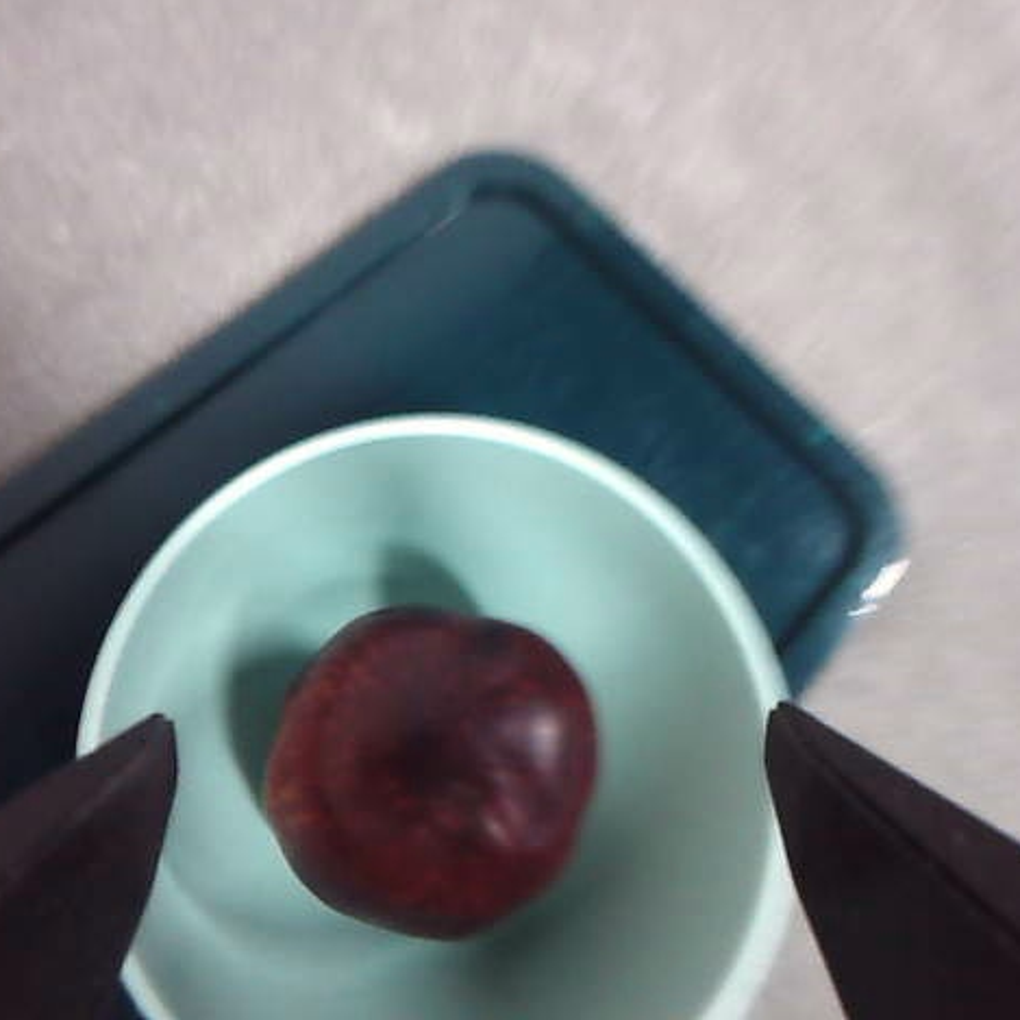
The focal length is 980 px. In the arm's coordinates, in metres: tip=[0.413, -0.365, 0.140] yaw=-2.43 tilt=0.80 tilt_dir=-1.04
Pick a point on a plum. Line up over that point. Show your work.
Plum: at (433, 770)
Where the gripper would land: (425, 798)
Gap right in the picture ≈ 0.002 m
Gap up in the picture ≈ 0.005 m
Picture right, in the arm's axes = (cos(yaw), sin(yaw)) = (cos(-2.43), sin(-2.43)) = (-0.757, -0.653)
Picture up, in the arm's axes = (-sin(yaw), cos(yaw)) = (0.653, -0.757)
Move = gap right × picture right + gap up × picture up = 0.002 × (-0.757, -0.653) + 0.005 × (0.653, -0.757) = (0.002, -0.005) m
Target = tip + move = (0.413, -0.365) + (0.002, -0.005) = (0.415, -0.370) m
Distance to move = √(0.002² + (-0.005)²) = 0.005 m
Lined up to begin with (within 0.02 m)? 0.005 < 0.02, so yes
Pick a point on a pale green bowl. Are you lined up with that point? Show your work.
Pale green bowl: at (660, 607)
Where the gripper would land: (425, 798)
Gap right in the picture ≈ 0.050 m
Gap up in the picture ≈ 0.041 m
Picture right, in the arm's axes = (cos(yaw), sin(yaw)) = (cos(-2.43), sin(-2.43)) = (-0.757, -0.653)
Picture up, in the arm's axes = (-sin(yaw), cos(yaw)) = (0.653, -0.757)
Move = gap right × picture right + gap up × picture up = 0.050 × (-0.757, -0.653) + 0.041 × (0.653, -0.757) = (-0.011, -0.064) m
Target = tip + move = (0.413, -0.365) + (-0.011, -0.064) = (0.402, -0.429) m
Distance to move = √((-0.011)² + (-0.064)²) = 0.065 m
Lined up (within 0.02 m)? 0.065 ≥ 0.02, so no
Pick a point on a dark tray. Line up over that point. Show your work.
Dark tray: at (633, 377)
Where the gripper would land: (425, 798)
Gap right in the picture ≈ 0.063 m
Gap up in the picture ≈ 0.120 m
Picture right, in the arm's axes = (cos(yaw), sin(yaw)) = (cos(-2.43), sin(-2.43)) = (-0.757, -0.653)
Picture up, in the arm's axes = (-sin(yaw), cos(yaw)) = (0.653, -0.757)
Move = gap right × picture right + gap up × picture up = 0.063 × (-0.757, -0.653) + 0.120 × (0.653, -0.757) = (0.031, -0.132) m
Target = tip + move = (0.413, -0.365) + (0.031, -0.132) = (0.444, -0.497) m
Distance to move = √(0.031² + (-0.132)²) = 0.136 m
Lined up to begin with (within 0.02 m)? 0.136 ≥ 0.02, so no
